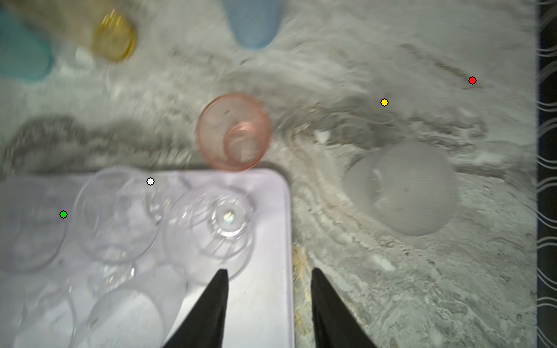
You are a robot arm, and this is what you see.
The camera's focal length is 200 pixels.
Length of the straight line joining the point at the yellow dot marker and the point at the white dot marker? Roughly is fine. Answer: 0.34 m
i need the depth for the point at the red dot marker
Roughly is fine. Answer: 0.27 m
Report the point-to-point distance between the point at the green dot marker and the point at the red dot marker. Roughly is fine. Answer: 0.59 m
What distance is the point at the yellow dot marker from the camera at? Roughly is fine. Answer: 0.27 m
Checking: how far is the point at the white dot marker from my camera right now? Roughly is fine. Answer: 0.27 m
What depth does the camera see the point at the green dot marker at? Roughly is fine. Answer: 0.26 m
